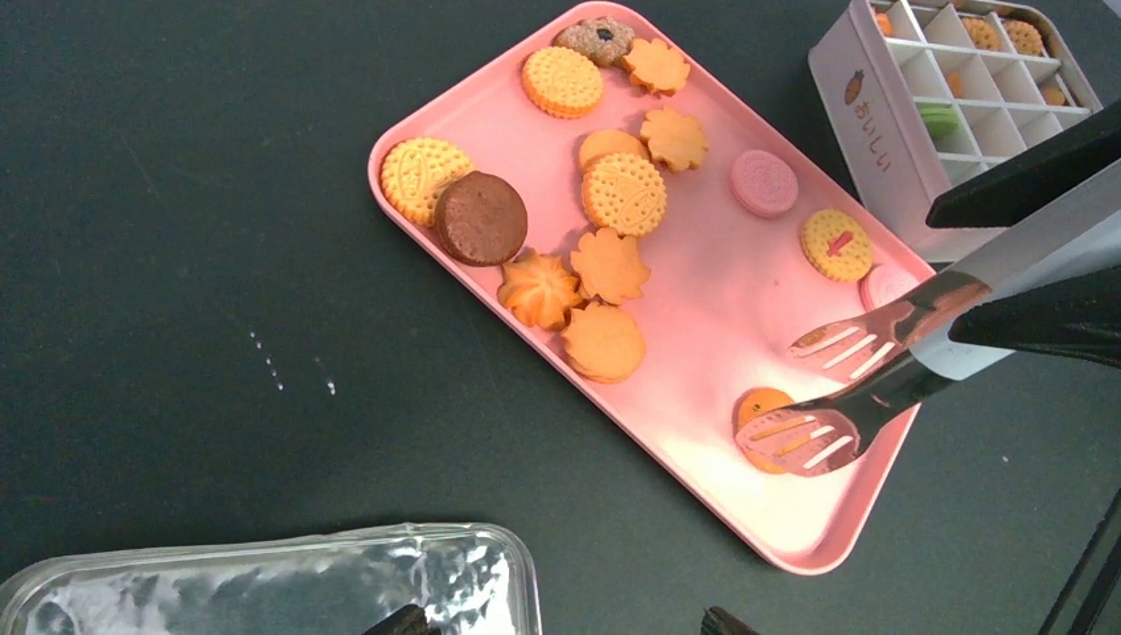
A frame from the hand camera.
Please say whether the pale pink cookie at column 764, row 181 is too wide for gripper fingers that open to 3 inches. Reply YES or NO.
NO
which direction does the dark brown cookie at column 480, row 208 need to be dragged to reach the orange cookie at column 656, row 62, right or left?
Right
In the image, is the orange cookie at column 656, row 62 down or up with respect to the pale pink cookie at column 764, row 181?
Up
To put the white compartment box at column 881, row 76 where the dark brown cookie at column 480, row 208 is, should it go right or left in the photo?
Left
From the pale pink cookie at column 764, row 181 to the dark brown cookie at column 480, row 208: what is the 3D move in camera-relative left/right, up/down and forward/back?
6.3 inches to the left, 1.3 inches down, 3.3 inches back
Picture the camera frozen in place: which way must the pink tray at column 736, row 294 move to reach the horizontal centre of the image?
Left
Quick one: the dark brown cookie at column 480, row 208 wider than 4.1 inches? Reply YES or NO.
NO
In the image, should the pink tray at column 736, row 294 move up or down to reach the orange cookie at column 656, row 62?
Up
